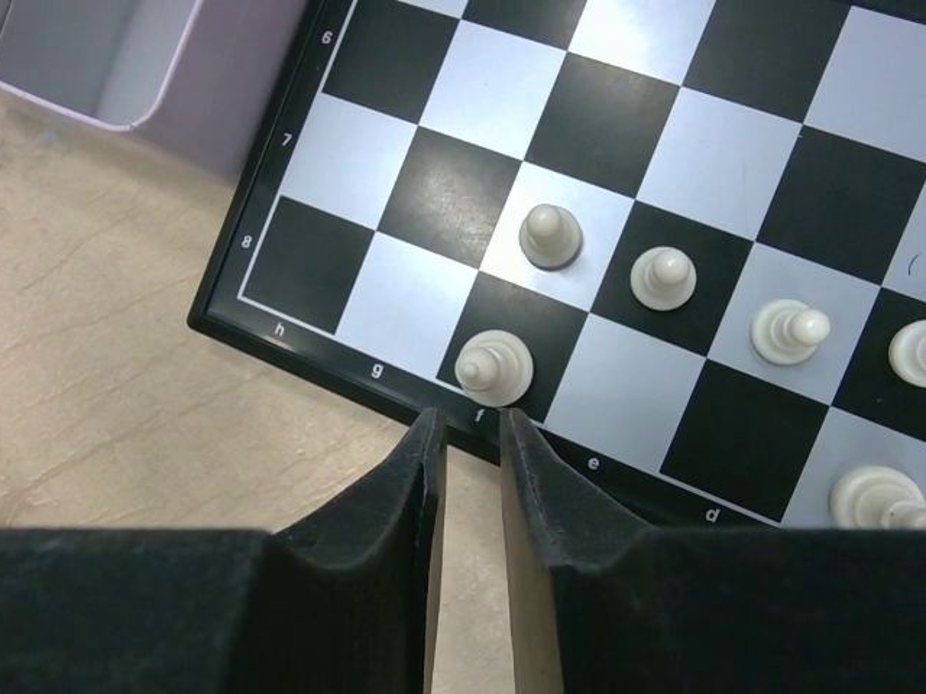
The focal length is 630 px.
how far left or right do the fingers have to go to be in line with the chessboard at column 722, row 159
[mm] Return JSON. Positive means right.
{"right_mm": 63}
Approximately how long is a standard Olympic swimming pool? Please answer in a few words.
Approximately 50 metres.
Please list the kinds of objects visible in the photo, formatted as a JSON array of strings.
["chessboard", "white chess pieces", "light purple container", "beige tabletop", "dark gripper fingers"]
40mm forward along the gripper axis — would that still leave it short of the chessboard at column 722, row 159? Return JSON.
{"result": true}
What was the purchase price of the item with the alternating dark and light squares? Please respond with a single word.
Unknown
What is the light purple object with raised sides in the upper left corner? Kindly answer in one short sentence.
It is an open container, such as a bin or box.
